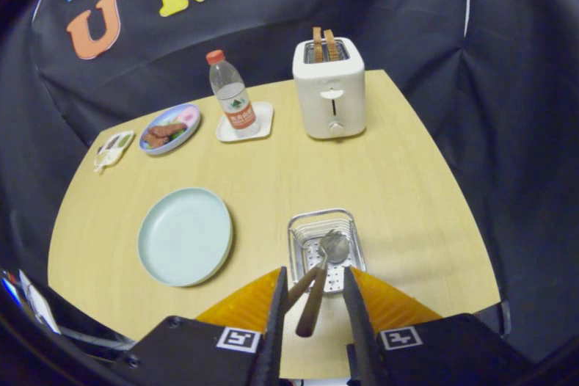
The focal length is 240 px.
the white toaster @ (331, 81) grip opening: 11.3 centimeters
